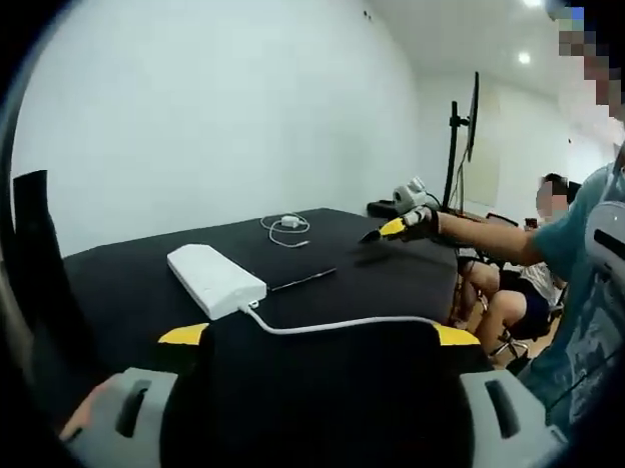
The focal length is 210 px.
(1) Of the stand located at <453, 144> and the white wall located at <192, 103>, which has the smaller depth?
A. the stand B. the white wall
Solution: B.
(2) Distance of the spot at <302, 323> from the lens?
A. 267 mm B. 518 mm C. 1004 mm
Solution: A.
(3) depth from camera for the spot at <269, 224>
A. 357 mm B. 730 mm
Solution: B.
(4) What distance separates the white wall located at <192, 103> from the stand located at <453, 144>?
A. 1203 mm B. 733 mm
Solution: A.
